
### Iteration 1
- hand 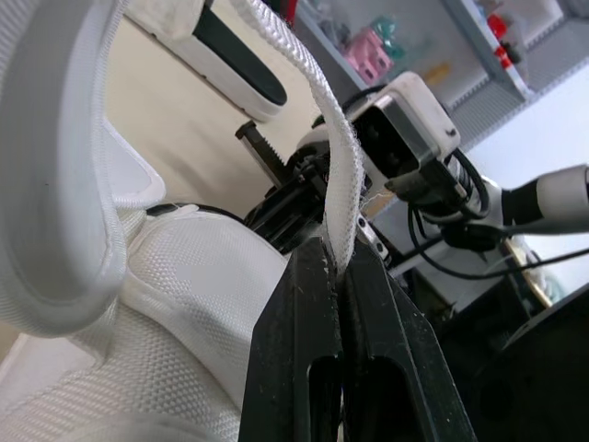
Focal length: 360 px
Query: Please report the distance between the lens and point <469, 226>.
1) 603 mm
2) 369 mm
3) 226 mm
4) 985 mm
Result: 2
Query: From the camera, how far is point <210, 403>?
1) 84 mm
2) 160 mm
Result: 1

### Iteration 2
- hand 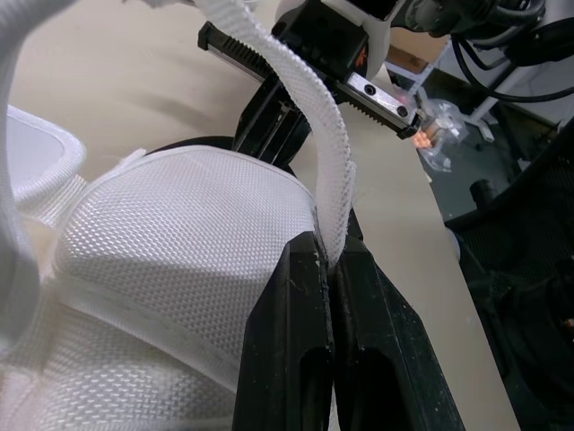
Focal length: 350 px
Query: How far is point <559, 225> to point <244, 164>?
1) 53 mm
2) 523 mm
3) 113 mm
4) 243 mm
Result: 2
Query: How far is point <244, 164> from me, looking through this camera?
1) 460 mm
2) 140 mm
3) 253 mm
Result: 2

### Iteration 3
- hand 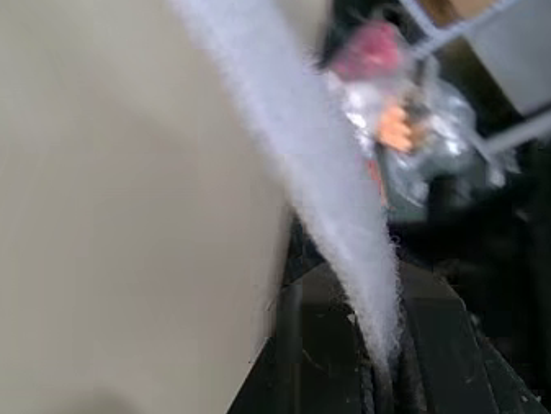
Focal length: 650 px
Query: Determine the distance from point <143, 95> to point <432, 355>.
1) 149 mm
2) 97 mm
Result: 2
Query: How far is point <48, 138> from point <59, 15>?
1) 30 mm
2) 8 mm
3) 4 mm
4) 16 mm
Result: 1
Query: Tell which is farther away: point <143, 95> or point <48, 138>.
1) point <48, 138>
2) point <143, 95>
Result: 2
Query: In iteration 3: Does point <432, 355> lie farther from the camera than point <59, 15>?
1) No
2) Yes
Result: 1
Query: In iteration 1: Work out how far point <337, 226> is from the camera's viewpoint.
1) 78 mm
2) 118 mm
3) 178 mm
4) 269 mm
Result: 1
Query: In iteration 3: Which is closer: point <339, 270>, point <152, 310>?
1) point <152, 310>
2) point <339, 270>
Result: 2
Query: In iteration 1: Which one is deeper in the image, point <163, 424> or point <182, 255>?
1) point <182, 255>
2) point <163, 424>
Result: 1
